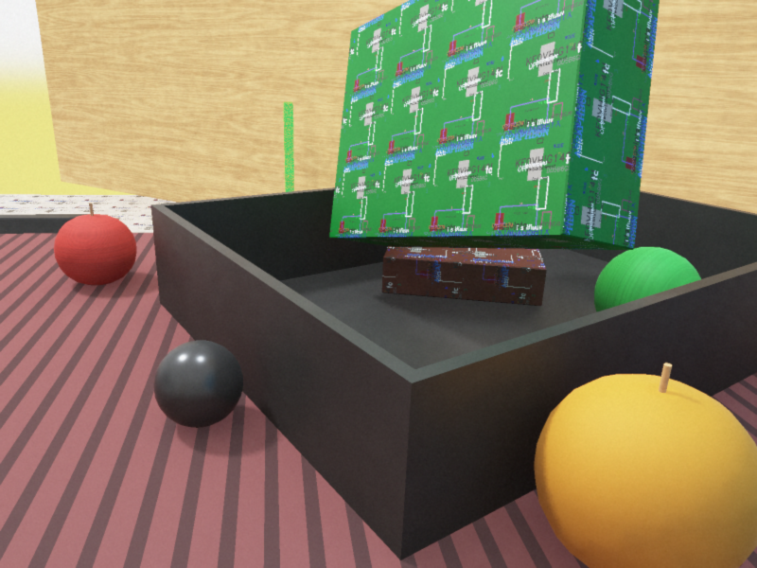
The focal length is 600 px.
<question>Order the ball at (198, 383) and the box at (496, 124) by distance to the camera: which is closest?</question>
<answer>In the comparison between the ball at (198, 383) and the box at (496, 124), the closer to the camera is the ball.</answer>
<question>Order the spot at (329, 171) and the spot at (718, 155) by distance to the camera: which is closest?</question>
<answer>In the comparison between the spot at (329, 171) and the spot at (718, 155), the closer to the camera is the spot at (718, 155).</answer>
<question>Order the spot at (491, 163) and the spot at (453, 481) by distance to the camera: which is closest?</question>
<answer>In the comparison between the spot at (491, 163) and the spot at (453, 481), the closer to the camera is the spot at (453, 481).</answer>
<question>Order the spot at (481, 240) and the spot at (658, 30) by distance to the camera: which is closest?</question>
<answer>In the comparison between the spot at (481, 240) and the spot at (658, 30), the closer to the camera is the spot at (481, 240).</answer>
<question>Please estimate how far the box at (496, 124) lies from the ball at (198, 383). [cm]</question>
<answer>The distance separating the box at (496, 124) and the ball at (198, 383) is roughly 20.4 cm.</answer>
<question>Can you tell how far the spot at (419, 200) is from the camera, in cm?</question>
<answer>The spot at (419, 200) has a depth from the camera of 37.6 cm.</answer>
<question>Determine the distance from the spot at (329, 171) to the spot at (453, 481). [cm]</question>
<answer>distance from the spot at (329, 171) to the spot at (453, 481) is roughly 364.4 cm</answer>
